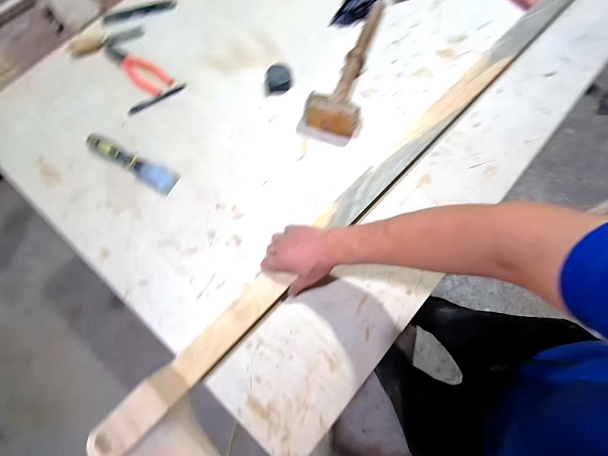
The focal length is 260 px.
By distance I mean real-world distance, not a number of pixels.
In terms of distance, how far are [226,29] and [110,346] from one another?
1.336 m

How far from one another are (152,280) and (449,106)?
2.221 ft

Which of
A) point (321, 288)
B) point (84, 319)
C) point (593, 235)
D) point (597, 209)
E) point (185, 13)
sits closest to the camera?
point (593, 235)

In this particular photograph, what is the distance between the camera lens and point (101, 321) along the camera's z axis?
1178 millimetres

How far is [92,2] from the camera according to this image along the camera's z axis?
24.89 inches

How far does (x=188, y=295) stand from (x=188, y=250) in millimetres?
85

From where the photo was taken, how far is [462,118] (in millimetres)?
567

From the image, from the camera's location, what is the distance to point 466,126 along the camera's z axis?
22.46 inches

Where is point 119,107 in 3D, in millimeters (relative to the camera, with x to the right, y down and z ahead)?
(-405, -264, 578)

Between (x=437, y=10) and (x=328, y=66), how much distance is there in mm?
303

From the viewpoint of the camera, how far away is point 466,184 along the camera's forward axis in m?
0.547

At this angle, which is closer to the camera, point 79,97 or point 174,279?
point 174,279

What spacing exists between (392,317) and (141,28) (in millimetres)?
846

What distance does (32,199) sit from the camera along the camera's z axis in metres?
0.532

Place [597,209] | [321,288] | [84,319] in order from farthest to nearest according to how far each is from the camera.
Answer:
[597,209] → [84,319] → [321,288]

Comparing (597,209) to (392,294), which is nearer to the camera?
(392,294)

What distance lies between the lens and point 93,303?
3.874ft

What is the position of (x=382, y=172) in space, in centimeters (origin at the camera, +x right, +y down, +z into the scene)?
(15.3, -10.7, 51.2)

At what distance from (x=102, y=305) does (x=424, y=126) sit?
1.450 metres

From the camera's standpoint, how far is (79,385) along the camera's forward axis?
1106 mm

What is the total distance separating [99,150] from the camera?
53.6cm

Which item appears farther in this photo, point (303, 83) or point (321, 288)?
point (303, 83)

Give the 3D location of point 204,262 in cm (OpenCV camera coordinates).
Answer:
(-19.2, 6.7, 50.8)
